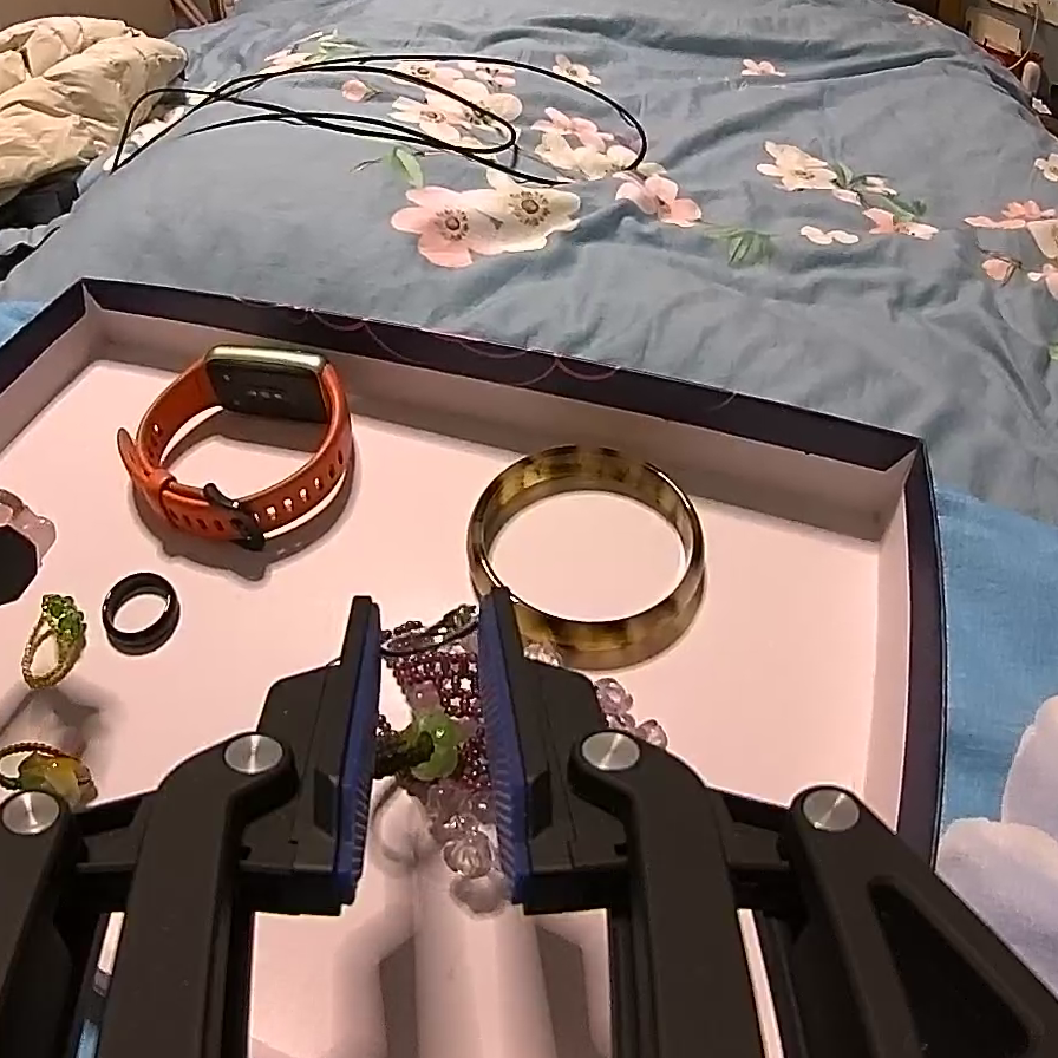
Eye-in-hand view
The estimated width of the orange watch located at (253, 381) is 0.07 meters.
distance from the jewelry tray located at (430, 1020) to the orange watch located at (253, 381) is roughly 0.18 meters
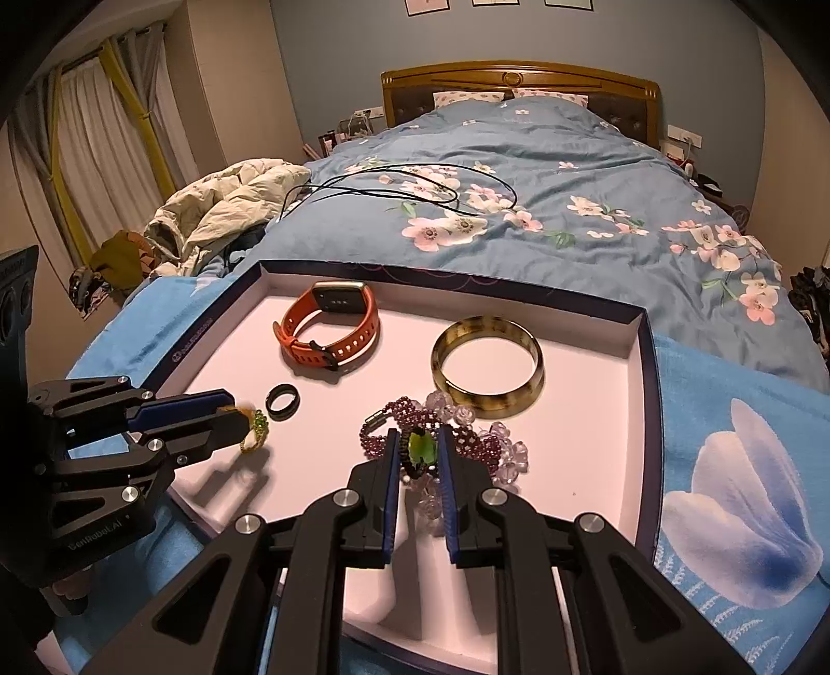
The estimated width of the orange-strapped smartwatch located at (327, 296) is 0.07 meters.
distance from the tray located at (592, 432) to the green pendant located at (422, 446) is roughly 0.09 meters
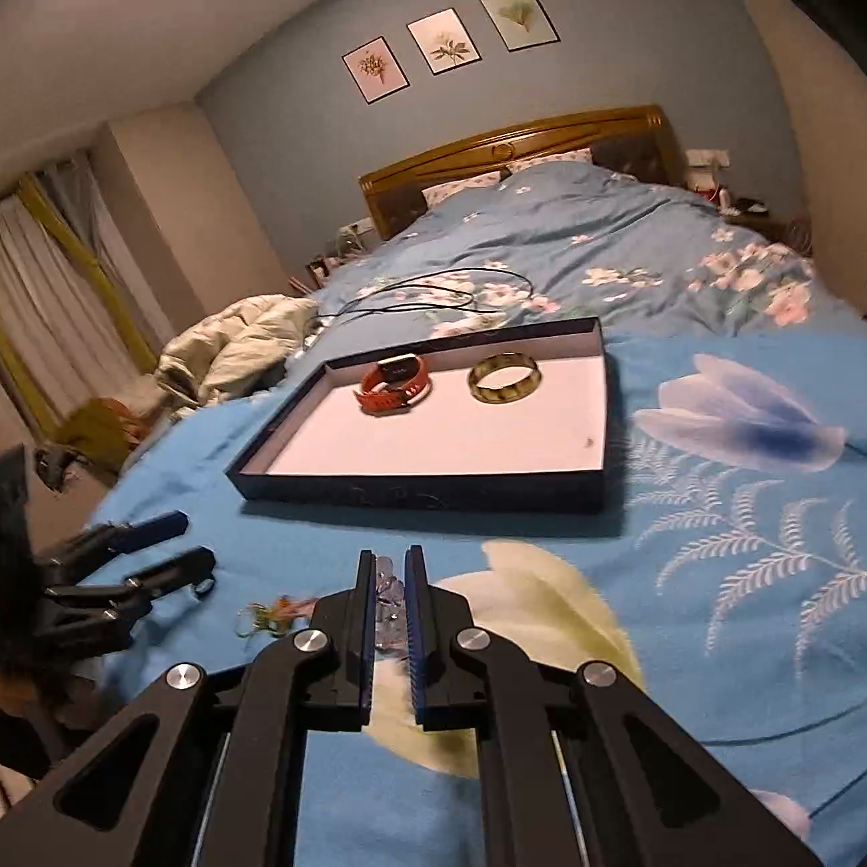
distance from the orange watch located at (412, 374) to the beige garment located at (212, 362) is roughly 0.78 meters
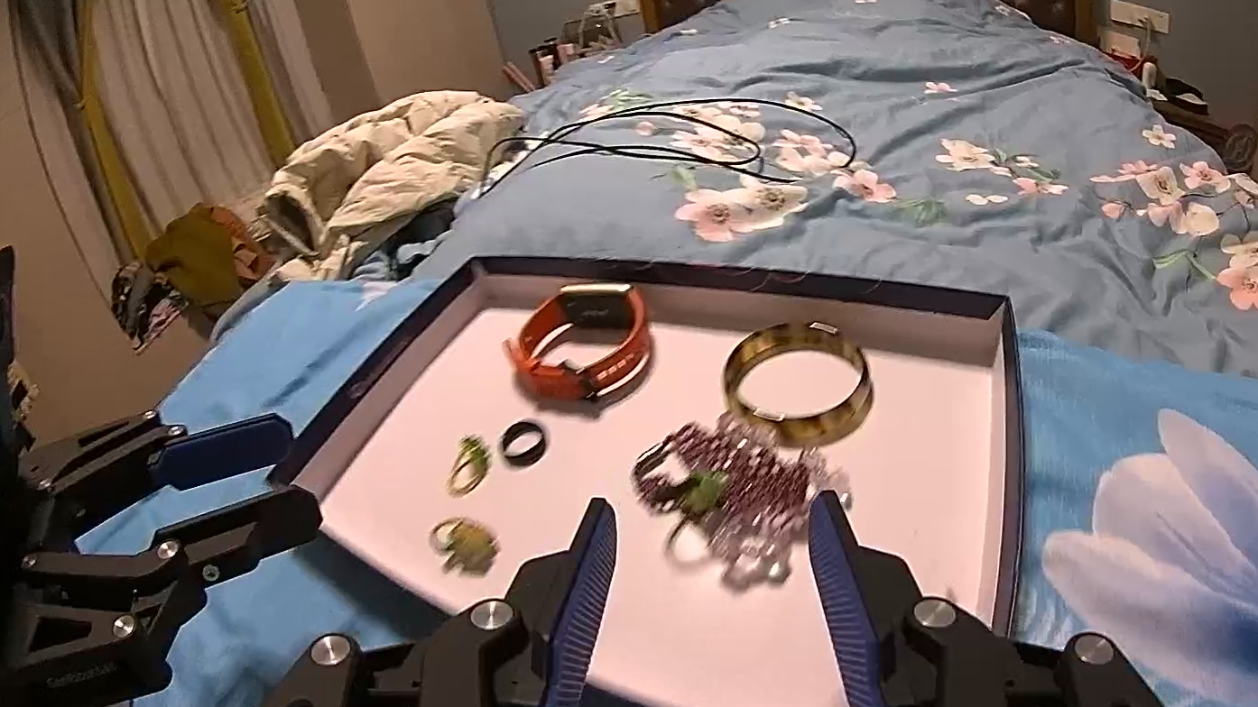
distance from the tray located at (934, 461) to the orange-strapped smartwatch located at (588, 307) is roughly 0.18 meters
